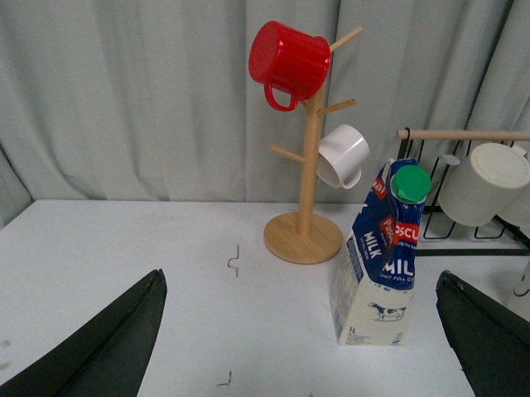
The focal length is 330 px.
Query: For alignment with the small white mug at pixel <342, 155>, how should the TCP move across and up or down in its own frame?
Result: Right by 3.9 inches, down by 4.0 inches.
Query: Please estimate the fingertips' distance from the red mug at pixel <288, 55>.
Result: 11.6 inches.
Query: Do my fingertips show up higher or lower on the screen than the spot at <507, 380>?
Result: Higher.
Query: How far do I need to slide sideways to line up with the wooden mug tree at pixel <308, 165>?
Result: Right by 2.0 inches.
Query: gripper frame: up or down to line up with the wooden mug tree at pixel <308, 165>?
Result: Down.
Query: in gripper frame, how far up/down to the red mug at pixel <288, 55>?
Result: Up by 1.2 inches.
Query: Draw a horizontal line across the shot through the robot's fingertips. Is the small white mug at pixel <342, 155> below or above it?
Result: Above.
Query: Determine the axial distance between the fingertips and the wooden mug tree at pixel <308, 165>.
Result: 13.4 inches.
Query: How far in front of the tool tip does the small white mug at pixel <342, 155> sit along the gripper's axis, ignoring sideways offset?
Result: 13.8 inches.
